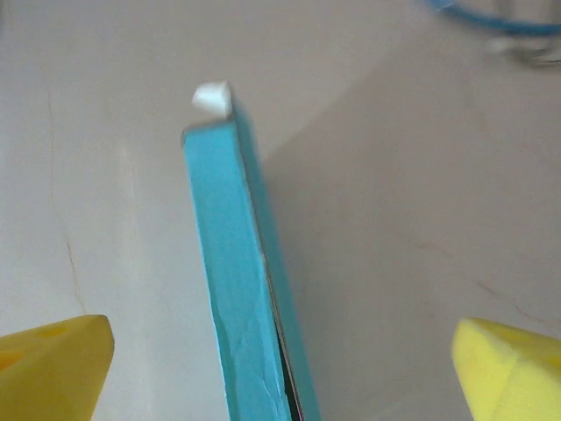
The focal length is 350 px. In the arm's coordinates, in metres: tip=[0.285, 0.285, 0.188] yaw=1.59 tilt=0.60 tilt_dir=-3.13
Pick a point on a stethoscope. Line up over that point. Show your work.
Stethoscope: at (513, 32)
Spot straight below the gripper: (282, 309)
Error right in the picture: about 0.198 m
Error up in the picture: about 0.211 m
Picture right, in the arm's axes = (cos(yaw), sin(yaw)) = (cos(1.59), sin(1.59)) = (-0.019, 1.000)
Picture up, in the arm's axes = (-sin(yaw), cos(yaw)) = (-1.000, -0.019)
Move = error right * picture right + error up * picture up = 0.198 * (-0.019, 1.000) + 0.211 * (-1.000, -0.019) = (-0.215, 0.194) m
Goal = tip + move = (0.285, 0.285) + (-0.215, 0.194) = (0.070, 0.479) m
Distance to move = sqrt((-0.215)^2 + 0.194^2) = 0.290 m
Lined up already (within 0.02 m)? 0.290 >= 0.02, so no
